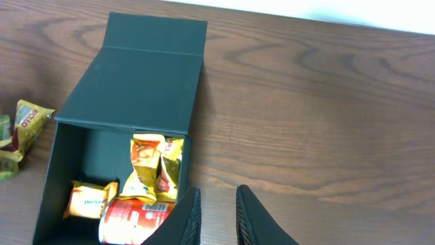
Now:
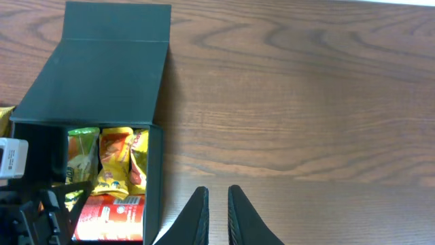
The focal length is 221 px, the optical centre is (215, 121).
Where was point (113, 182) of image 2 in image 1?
[142, 187]
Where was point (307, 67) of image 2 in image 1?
[336, 89]
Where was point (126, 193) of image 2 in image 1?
[154, 199]
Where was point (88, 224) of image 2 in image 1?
[117, 228]
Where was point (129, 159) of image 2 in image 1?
[158, 166]
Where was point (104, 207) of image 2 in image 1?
[133, 212]
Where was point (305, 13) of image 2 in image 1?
[336, 38]
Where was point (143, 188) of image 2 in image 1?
[170, 196]
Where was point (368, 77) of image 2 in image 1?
[397, 103]
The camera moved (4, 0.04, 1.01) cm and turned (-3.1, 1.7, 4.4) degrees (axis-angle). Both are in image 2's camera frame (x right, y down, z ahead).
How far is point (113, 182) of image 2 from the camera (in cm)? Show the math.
In image 1: (142, 187)
Lens distortion: small
Without the rotation = (142, 187) rotated by (3.1, -1.7, -4.4) degrees = (141, 180)
Parallax in x = 141 − 113 = 28 px
Pixels from centre = 141 − 215 = -74 px
Depth = (focal length × move right − pixels from centre × move ahead) / parallax = (221 × 4 − (-74) × 1.01) / 28 = (884 − (-74.74)) / 28 = 958.74 / 28 = 34.2 cm
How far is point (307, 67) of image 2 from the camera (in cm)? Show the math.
In image 1: (336, 89)
Lens distortion: small
Without the rotation = (336, 89) rotated by (3.1, -1.7, -4.4) degrees = (326, 68)
Parallax in x = 326 − 307 = 19 px
Pixels from centre = 326 − 215 = 111 px
Depth = (focal length × move right − pixels from centre × move ahead) / parallax = (221 × 4 − 111 × 1.01) / 19 = (884 − 112.11) / 19 = 771.89 / 19 = 40.6 cm
